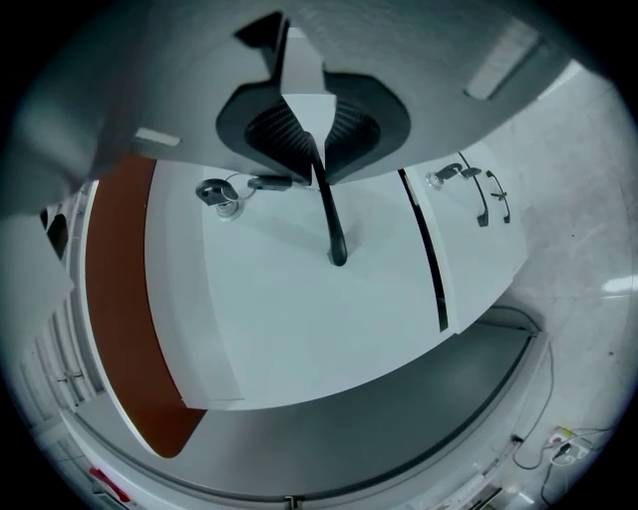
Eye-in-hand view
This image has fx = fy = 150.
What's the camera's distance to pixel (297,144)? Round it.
about 8 centimetres
